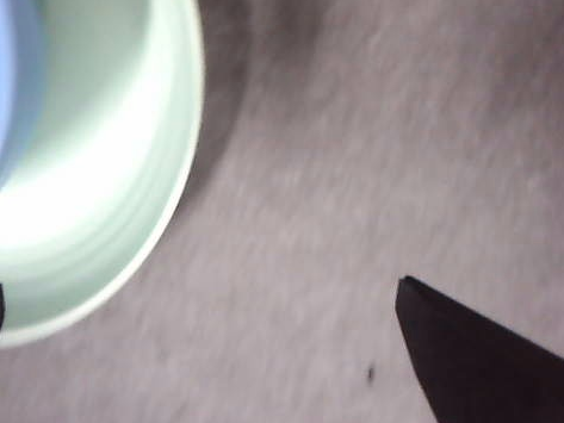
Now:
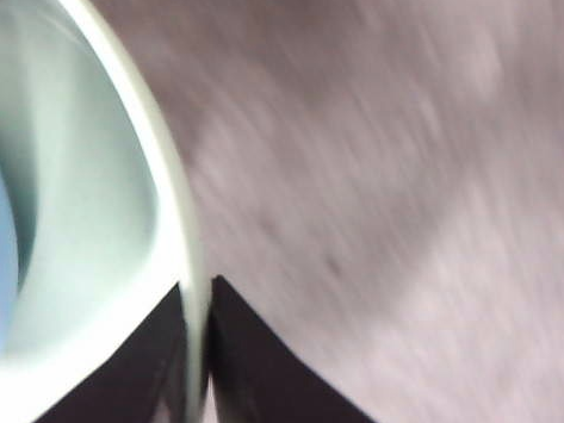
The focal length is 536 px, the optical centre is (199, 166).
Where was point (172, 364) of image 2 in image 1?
on the gripper
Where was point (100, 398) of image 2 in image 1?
on the gripper
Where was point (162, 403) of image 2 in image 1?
on the gripper
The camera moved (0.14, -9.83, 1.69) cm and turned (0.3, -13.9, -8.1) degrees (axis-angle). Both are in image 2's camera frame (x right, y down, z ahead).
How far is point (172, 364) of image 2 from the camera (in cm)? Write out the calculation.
Match in image 1: it moves with the camera, so can't triangulate
Depth: about 8.6 cm
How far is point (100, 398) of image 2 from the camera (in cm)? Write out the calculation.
Match in image 1: it moves with the camera, so can't triangulate
Depth: about 7.5 cm
